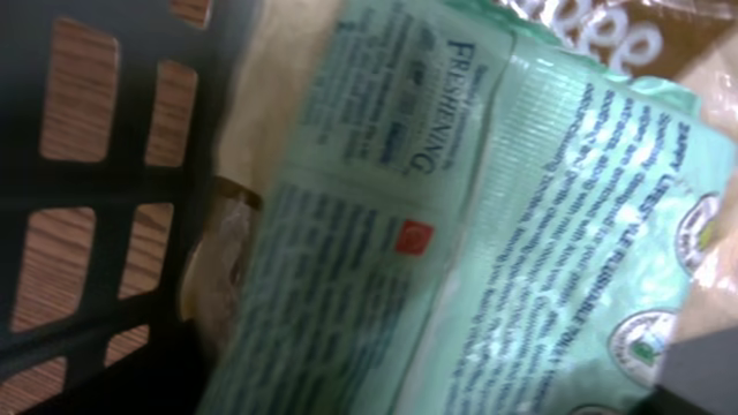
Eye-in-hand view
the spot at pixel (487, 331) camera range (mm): 62
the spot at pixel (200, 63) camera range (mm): 98
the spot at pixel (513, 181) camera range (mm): 60
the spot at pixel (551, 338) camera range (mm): 62
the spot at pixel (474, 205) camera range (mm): 61
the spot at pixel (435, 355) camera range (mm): 63
